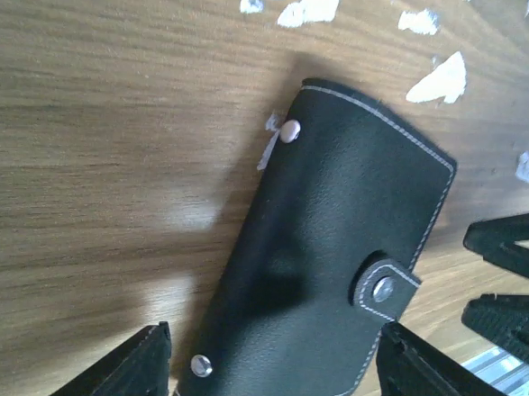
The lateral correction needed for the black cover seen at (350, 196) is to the right.
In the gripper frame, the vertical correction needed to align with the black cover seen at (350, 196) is 3.3cm up.
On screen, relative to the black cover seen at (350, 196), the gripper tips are lower.
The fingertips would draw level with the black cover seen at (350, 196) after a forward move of 2.6cm.
